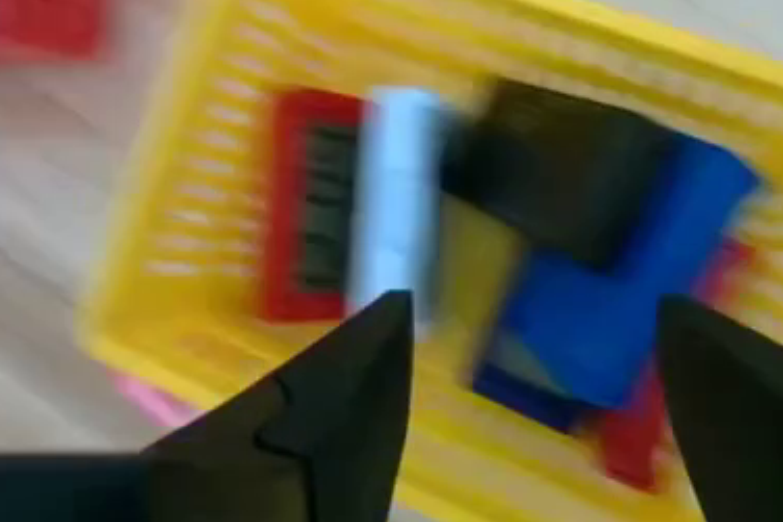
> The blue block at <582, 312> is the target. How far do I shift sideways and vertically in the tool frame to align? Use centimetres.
right 1.4 / down 2.2
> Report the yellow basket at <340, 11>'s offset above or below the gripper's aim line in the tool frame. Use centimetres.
up 4.0
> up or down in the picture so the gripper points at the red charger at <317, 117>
up
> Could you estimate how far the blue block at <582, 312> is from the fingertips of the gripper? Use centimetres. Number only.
4.8
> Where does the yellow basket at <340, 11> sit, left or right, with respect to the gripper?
left
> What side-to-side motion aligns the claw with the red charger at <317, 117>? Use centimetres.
left 5.1
